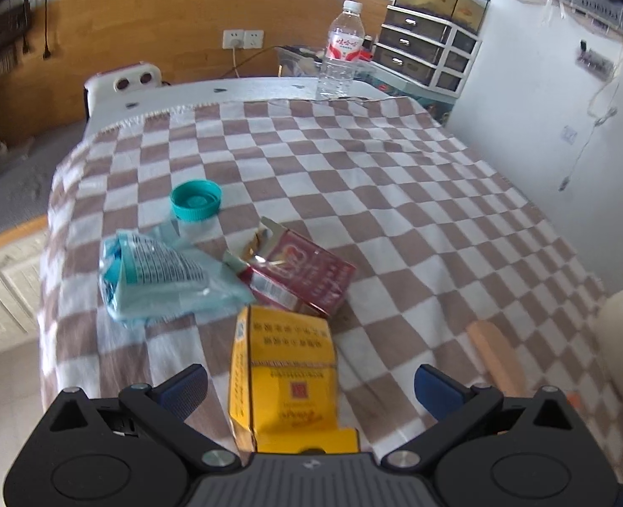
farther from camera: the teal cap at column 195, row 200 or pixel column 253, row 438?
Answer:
The teal cap at column 195, row 200.
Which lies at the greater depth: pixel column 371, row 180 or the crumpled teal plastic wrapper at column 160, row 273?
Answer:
Pixel column 371, row 180.
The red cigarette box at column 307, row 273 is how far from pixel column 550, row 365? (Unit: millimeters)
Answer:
~253 millimeters.
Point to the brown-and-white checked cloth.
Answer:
column 395, row 188
